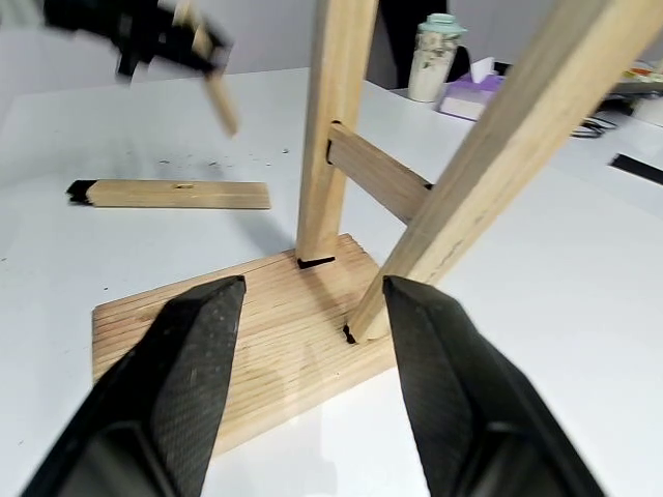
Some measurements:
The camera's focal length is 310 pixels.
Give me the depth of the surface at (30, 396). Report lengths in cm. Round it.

21 centimeters.

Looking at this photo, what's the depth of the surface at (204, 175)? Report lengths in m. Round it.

0.42 meters.

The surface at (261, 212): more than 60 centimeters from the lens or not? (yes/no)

No.

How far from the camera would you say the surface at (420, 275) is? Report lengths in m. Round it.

0.17 meters.

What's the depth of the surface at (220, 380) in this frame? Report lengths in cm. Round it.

8 centimeters.

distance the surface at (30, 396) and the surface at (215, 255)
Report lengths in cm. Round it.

17 centimeters.

